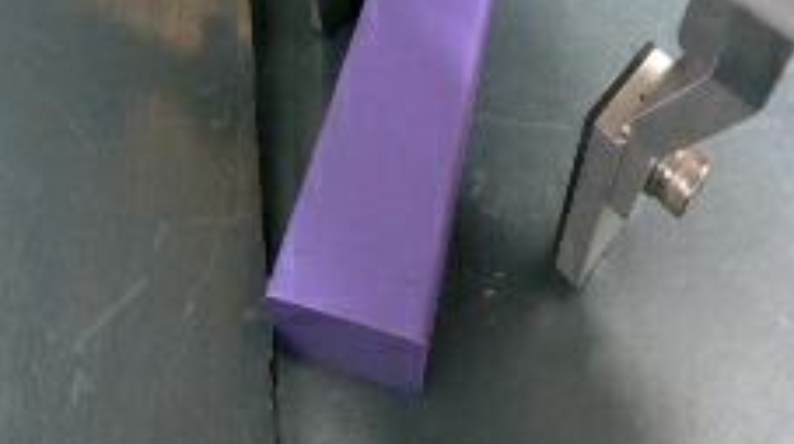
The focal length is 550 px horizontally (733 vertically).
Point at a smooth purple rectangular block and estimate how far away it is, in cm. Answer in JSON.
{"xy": [355, 284], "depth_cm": 10.7}
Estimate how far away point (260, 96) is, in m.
0.16
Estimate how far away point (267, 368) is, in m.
0.11
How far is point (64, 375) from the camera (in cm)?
8.1
